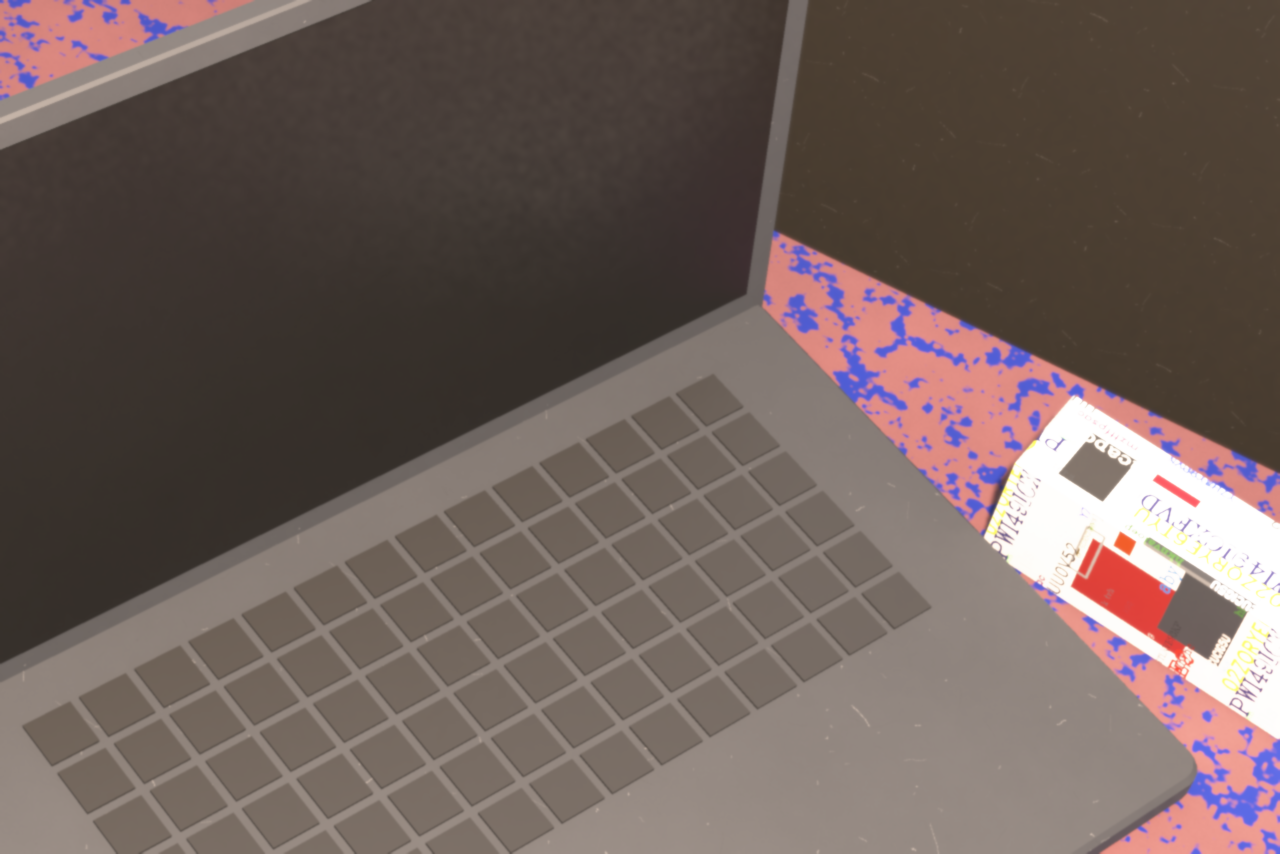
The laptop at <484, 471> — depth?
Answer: about 99.1 cm
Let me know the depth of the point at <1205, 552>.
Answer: about 97.6 cm
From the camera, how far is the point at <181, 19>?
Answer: about 111.3 cm
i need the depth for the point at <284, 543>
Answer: about 95.9 cm
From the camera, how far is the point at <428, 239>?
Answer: about 91.6 cm
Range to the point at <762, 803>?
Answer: about 92.9 cm
